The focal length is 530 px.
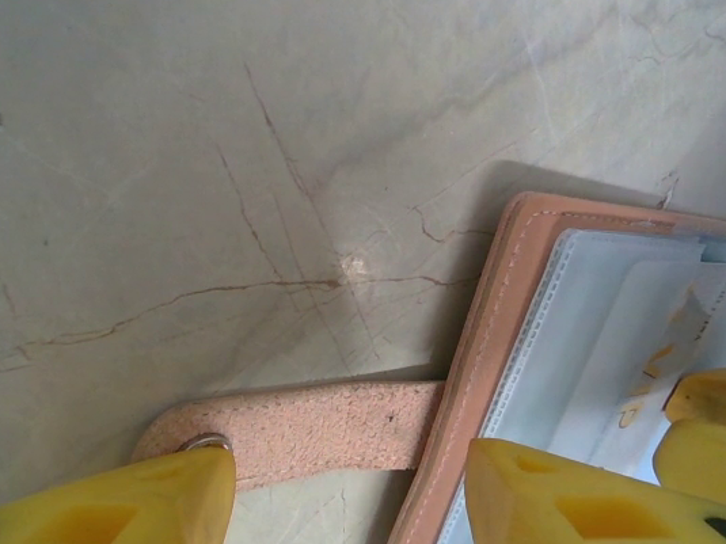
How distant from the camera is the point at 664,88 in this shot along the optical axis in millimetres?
113

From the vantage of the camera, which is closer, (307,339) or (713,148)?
(307,339)

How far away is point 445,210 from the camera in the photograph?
0.317 feet

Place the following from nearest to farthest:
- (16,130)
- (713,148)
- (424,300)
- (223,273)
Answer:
(16,130), (223,273), (424,300), (713,148)

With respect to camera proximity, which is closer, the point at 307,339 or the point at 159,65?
the point at 159,65

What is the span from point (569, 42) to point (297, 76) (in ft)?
0.17

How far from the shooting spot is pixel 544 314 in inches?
4.27

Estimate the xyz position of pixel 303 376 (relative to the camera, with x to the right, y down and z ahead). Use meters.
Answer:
(-0.011, 0.019, 0.096)

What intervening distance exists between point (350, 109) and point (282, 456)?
0.07 meters

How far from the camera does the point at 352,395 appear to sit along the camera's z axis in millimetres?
104

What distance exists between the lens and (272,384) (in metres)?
0.09

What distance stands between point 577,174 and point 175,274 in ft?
0.27

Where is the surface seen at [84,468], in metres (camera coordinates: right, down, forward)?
(-0.044, 0.031, 0.082)

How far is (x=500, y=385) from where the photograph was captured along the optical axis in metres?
0.11

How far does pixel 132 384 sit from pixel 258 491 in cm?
3.8

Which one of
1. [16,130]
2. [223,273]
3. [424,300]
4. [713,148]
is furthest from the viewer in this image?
[713,148]

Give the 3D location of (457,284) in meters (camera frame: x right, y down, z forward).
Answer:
(0.019, 0.002, 0.106)

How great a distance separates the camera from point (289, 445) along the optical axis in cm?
10.1

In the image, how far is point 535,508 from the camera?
0.07 meters

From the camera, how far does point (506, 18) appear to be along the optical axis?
3.38 inches

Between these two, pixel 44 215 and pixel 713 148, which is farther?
pixel 713 148

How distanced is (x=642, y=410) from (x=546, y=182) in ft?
0.28

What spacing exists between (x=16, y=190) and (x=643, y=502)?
0.09 metres
